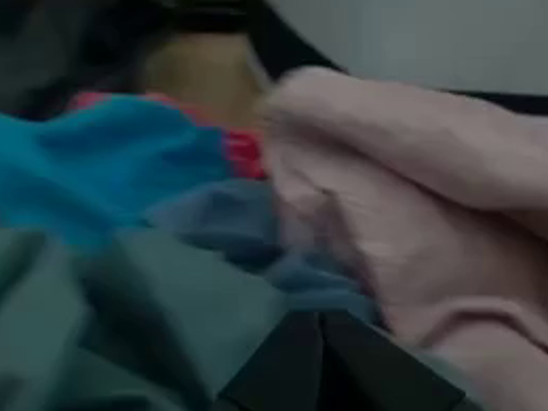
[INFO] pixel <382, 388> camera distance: 77 millimeters.
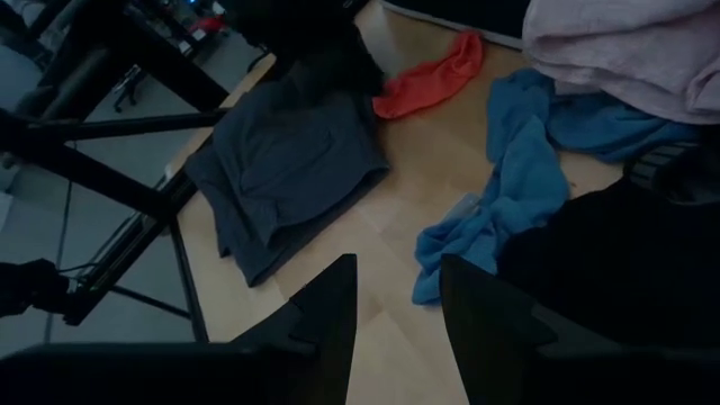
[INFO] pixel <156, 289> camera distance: 586 millimeters.
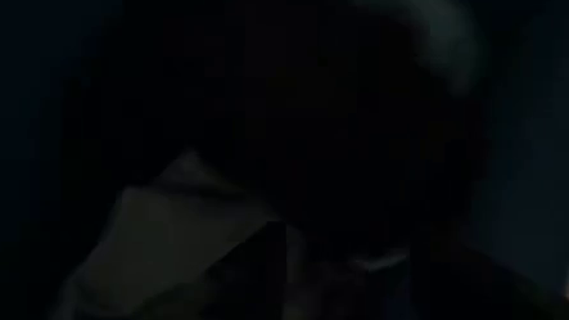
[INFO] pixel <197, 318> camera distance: 59 millimeters.
